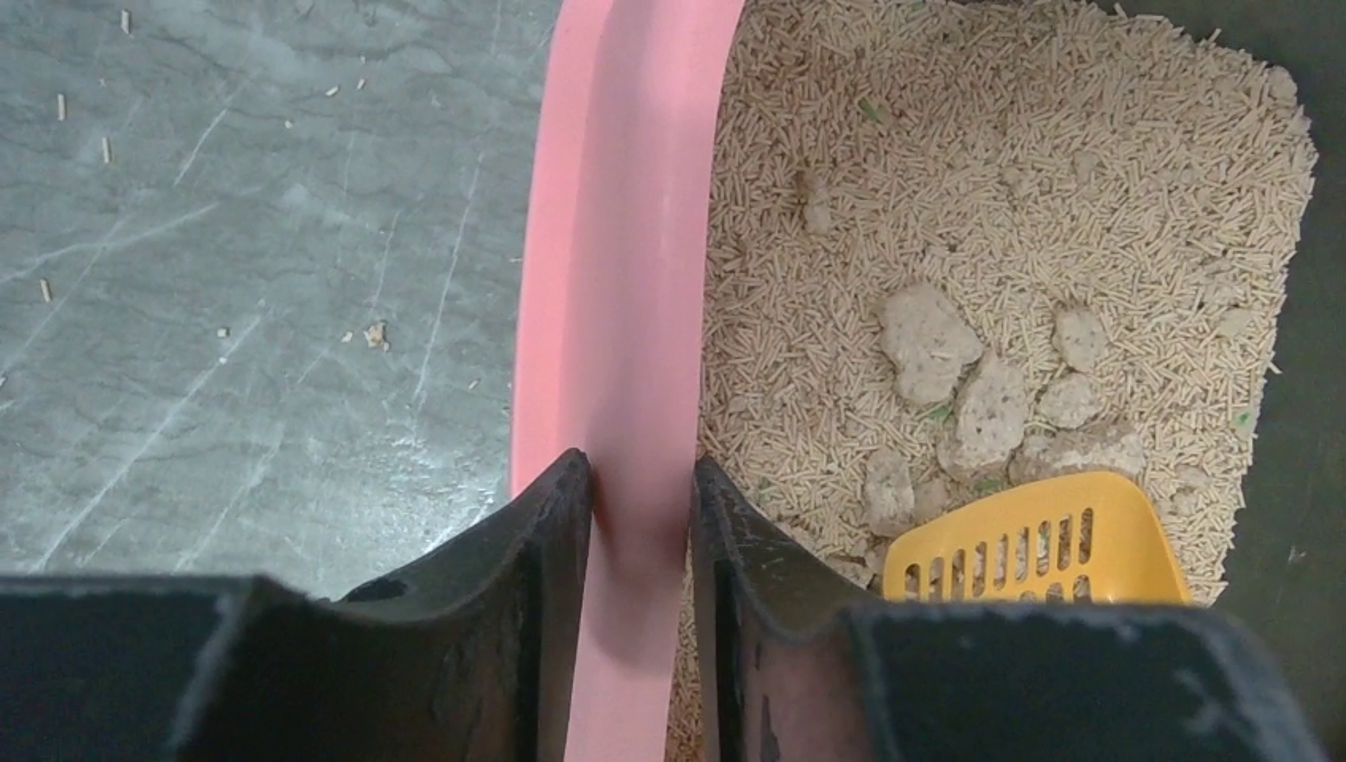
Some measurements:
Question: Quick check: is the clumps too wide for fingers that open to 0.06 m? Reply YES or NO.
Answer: NO

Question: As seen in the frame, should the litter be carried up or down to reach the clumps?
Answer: down

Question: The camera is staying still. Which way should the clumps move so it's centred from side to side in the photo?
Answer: left

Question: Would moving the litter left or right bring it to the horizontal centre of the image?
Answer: left

